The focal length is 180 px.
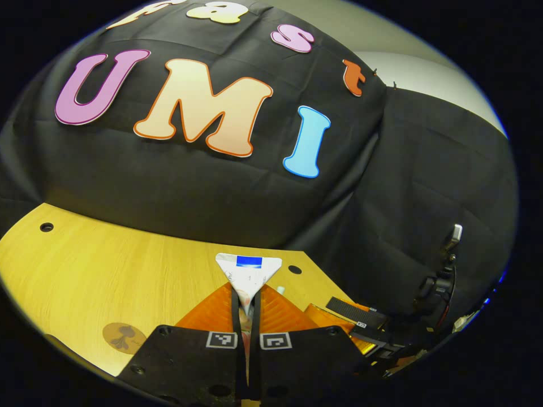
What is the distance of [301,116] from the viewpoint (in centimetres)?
55.9

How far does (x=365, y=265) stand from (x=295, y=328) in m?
0.846

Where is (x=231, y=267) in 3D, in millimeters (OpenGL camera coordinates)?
(-31, -57, -131)

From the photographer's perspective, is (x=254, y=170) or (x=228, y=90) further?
(x=254, y=170)

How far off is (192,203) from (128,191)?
0.661ft

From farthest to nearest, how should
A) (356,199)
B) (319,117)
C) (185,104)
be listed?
(356,199) → (319,117) → (185,104)

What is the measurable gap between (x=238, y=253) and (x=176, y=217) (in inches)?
9.85

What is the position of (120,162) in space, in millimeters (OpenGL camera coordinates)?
(-398, 132, -350)

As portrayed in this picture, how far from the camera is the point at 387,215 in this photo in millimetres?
704

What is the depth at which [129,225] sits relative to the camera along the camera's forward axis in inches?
16.97

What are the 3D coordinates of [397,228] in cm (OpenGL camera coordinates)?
(56.4, -11.4, -65.4)

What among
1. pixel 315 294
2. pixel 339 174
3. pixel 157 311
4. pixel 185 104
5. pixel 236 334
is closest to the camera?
pixel 236 334

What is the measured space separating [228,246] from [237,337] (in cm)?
57.7

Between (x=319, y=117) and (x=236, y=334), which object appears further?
(x=319, y=117)

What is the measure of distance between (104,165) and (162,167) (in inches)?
7.08

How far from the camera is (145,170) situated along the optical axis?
39.9 cm

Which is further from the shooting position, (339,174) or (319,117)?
(339,174)

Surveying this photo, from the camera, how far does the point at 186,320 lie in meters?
0.070

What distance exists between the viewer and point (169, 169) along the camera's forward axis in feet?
1.421

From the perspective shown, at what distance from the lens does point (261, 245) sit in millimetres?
700

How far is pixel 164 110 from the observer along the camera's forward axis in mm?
356

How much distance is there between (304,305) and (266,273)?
39.5 centimetres

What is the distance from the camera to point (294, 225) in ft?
2.420
